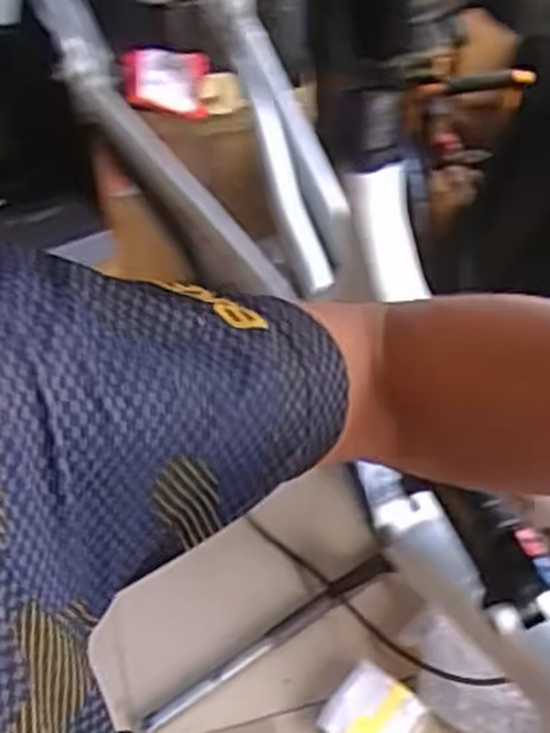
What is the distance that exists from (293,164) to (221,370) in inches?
26.03

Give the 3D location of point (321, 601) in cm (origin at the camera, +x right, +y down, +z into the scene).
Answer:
(8.8, 44.0, 161.3)

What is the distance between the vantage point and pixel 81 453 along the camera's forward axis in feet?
0.90

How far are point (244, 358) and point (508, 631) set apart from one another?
1.165 feet

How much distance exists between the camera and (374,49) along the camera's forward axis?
0.48m

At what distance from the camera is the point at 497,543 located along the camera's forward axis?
573 mm

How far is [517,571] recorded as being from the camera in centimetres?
57.0

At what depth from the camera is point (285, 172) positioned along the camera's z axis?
951mm

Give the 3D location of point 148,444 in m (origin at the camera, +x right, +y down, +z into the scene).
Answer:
(-0.040, 0.026, 0.287)

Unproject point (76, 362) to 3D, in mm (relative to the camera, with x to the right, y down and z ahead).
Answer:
(-58, 0, 271)

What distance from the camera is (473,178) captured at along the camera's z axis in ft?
6.15

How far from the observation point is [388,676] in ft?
4.85

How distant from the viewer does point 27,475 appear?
0.26m

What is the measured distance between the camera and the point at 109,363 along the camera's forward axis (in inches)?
10.98

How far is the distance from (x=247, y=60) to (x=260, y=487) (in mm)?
716

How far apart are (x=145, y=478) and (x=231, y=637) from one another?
1340 millimetres

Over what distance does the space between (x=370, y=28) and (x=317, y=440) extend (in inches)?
9.50
